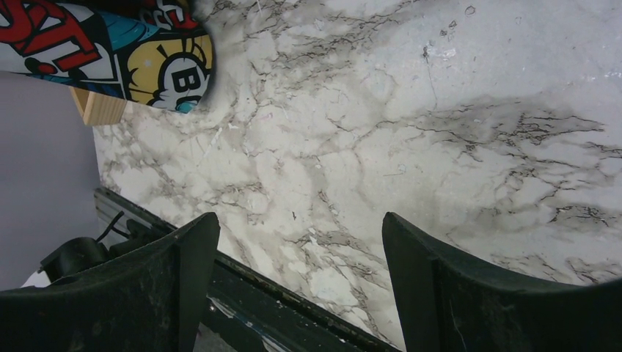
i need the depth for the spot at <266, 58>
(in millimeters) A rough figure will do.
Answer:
The spot at <266, 58> sits about 316 mm away.
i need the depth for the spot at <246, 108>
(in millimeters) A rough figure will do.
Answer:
The spot at <246, 108> sits about 350 mm away.
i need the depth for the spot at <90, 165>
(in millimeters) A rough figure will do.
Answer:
The spot at <90, 165> sits about 725 mm away.
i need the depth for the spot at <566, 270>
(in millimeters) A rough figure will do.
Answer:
The spot at <566, 270> sits about 192 mm away.
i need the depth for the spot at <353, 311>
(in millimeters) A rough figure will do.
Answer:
The spot at <353, 311> sits about 309 mm away.
